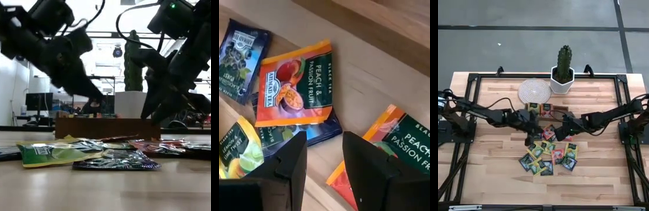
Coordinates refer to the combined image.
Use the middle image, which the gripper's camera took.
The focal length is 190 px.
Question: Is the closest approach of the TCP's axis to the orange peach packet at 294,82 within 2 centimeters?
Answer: Nope.

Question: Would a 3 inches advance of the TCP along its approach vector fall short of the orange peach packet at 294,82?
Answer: Nope.

